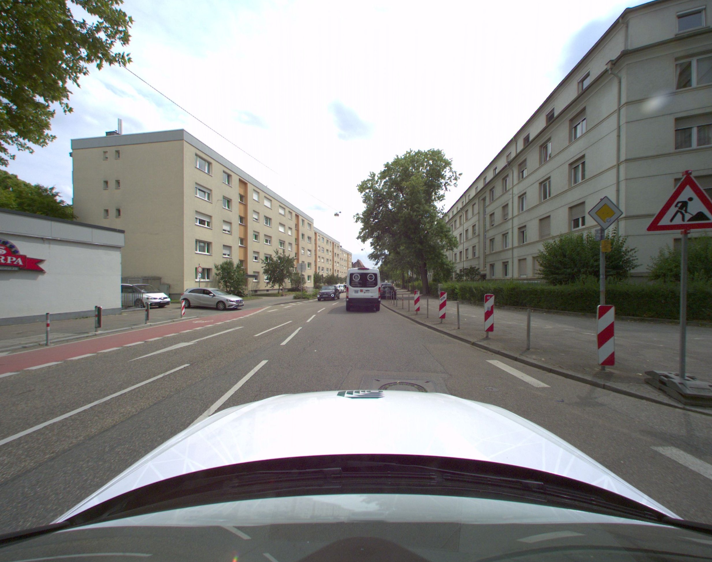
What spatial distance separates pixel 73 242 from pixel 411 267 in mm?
39053

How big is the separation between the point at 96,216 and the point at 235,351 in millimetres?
31674

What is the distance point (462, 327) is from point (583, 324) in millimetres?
3865

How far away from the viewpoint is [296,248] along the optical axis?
2129 inches

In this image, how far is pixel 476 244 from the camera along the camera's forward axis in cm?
3957

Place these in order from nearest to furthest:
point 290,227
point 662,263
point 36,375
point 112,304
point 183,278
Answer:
point 36,375 → point 662,263 → point 112,304 → point 183,278 → point 290,227

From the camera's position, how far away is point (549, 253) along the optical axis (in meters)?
14.7

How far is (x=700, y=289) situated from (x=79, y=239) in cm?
2404

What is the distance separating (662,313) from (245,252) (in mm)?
36974

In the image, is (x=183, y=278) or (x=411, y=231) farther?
(x=411, y=231)

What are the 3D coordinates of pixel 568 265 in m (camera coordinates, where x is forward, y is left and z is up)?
(13.41, -10.16, 0.70)

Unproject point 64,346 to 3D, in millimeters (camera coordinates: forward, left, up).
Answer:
(7709, 8024, -1791)

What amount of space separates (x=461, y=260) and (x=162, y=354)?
1873 inches

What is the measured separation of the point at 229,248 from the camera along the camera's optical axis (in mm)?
33101

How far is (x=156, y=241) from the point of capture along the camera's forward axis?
86.3 feet

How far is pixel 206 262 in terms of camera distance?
28889mm

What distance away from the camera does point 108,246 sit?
1439cm

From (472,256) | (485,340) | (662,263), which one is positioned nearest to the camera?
(485,340)

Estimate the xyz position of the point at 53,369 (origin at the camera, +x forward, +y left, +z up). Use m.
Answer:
(5.47, 5.90, -1.71)

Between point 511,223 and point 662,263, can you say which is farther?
point 511,223

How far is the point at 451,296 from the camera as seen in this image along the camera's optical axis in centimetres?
2307

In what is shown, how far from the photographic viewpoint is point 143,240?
2656 cm

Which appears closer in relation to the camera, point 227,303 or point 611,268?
point 611,268
